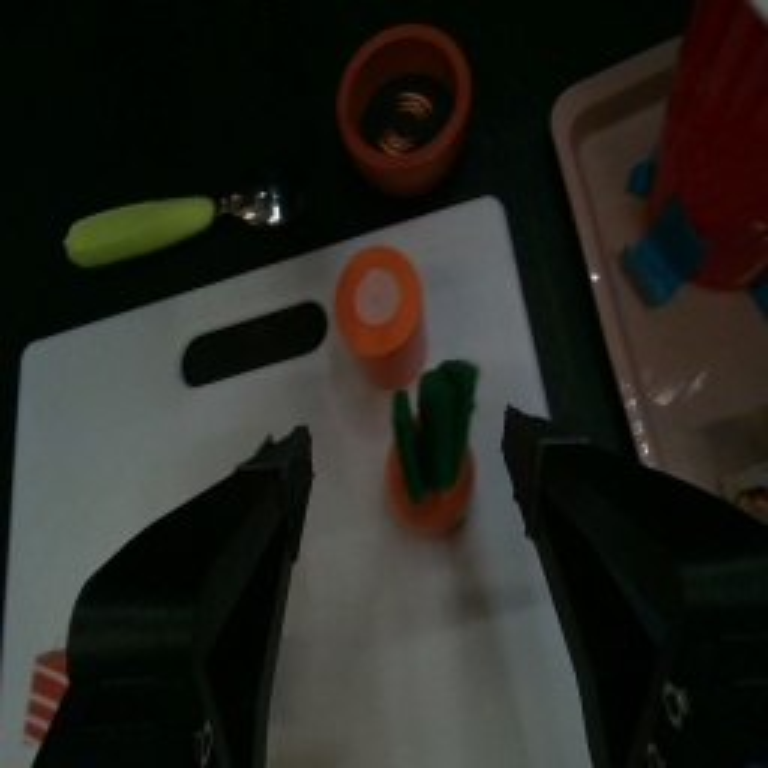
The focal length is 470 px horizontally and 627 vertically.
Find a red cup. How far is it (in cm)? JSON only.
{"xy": [733, 124], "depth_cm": 14.9}
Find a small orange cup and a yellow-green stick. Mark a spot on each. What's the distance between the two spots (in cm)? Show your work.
Small orange cup: pixel (406, 94), depth ~ 25.4 cm
Yellow-green stick: pixel (151, 226), depth ~ 26.0 cm
Difference across the image ~ 15.1 cm
Depth difference = 26.0 - 25.4 = 0.6 cm
Distance = sqrt(difference across the image**2 + depth difference**2) = sqrt(15.1**2 + 0.6**2) = 15.1 cm
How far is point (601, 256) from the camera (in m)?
0.219
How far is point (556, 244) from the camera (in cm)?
23.3
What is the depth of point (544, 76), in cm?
25.7
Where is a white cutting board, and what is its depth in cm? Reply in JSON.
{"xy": [181, 454], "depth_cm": 23.7}
